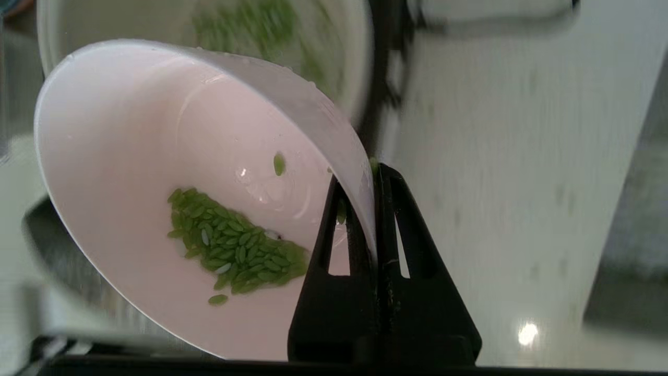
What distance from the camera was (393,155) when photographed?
0.40 metres
